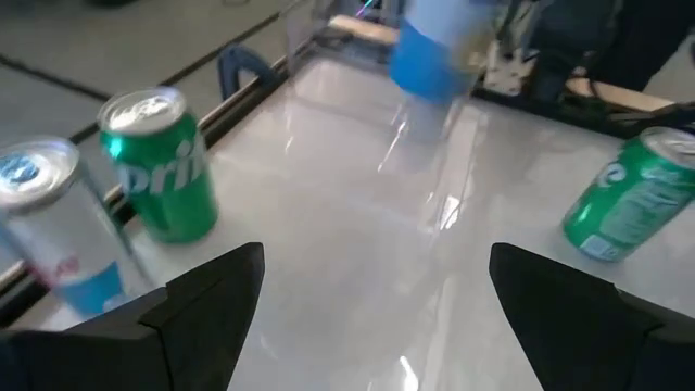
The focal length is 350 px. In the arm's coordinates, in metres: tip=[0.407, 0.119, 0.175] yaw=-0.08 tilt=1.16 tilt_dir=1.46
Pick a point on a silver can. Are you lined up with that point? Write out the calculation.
Silver can: at (66, 238)
Spot straight below the gripper: below the image
Gap right in the image ≈ -0.161 m
Gap up in the image ≈ 0.057 m
Image right, in the arm's axes = (cos(yaw), sin(yaw)) = (cos(-0.08), sin(-0.08)) = (0.997, -0.080)
Image up, in the arm's axes = (-sin(yaw), cos(yaw)) = (0.080, 0.997)
Move = gap right × image right + gap up × image up = -0.161 × (0.997, -0.080) + 0.057 × (0.080, 0.997) = (-0.156, 0.070) m
Target = tip + move = (0.407, 0.119) + (-0.156, 0.070) = (0.251, 0.189) m
Length of the move = √((-0.156)² + 0.070²) = 0.171 m
Lined up (within 0.02 m)? 0.171 ≥ 0.02, so no
